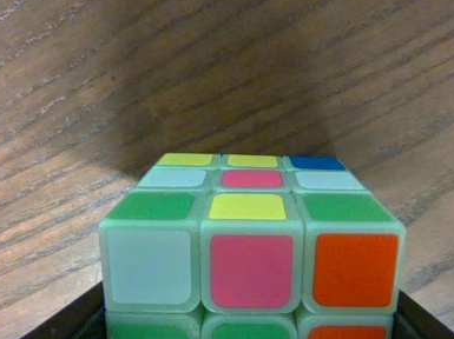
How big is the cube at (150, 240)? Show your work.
Physical span ~ 2.4 cm
Edges: (147, 311), (153, 191)
Span in pixels = sqrt((153 - 147)**2 + (311 - 191)**2) = 120 px
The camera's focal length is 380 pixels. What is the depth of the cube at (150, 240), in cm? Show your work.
Distance = focal length * physical span / span in pixels = 380 * 2.4 / 120 = 7.6 cm
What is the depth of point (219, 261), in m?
0.07
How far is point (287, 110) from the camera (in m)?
0.12
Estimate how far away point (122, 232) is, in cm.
6.9
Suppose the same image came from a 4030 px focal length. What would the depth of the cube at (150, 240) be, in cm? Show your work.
Distance = focal length * physical span / span in pixels = 4030 * 2.4 / 120 = 80.6 cm
